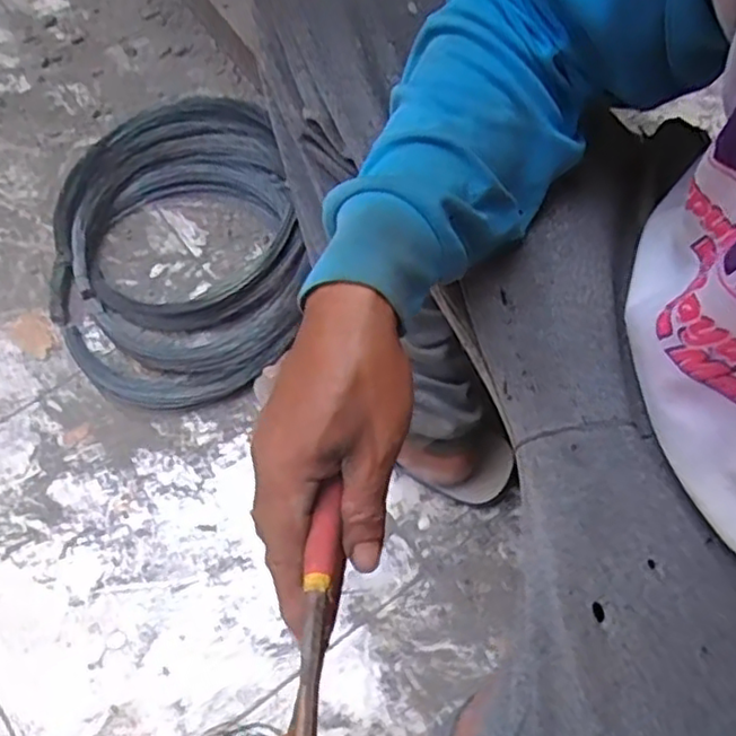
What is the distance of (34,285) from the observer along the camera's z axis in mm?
841

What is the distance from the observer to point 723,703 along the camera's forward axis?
0.352m

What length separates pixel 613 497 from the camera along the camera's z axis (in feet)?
1.295

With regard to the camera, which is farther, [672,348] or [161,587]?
[161,587]

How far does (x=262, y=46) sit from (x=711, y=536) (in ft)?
1.343

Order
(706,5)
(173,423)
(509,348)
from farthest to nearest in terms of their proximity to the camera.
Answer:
1. (173,423)
2. (509,348)
3. (706,5)

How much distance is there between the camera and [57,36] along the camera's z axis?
95.7cm

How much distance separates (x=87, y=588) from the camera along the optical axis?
721mm

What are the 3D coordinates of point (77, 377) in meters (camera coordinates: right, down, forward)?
(-0.314, 0.010, 0.803)

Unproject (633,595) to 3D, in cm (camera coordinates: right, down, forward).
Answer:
(13.3, 11.4, 37.3)

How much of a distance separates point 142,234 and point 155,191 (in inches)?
2.10

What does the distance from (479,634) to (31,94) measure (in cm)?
82.2

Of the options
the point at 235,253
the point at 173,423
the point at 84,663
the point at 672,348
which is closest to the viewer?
the point at 672,348

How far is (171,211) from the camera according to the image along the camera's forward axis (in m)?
0.872

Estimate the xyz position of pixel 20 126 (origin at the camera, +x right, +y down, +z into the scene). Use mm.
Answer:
(-421, -293, 903)

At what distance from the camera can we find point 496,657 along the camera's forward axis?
27.18 inches

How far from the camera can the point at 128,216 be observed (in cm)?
85.6

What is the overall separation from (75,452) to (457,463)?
394mm

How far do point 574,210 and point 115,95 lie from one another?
0.692 meters

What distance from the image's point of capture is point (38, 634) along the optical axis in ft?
2.320

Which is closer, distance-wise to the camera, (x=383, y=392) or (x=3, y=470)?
(x=383, y=392)

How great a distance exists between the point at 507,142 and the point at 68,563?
1.925 feet

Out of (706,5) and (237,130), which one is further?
(237,130)
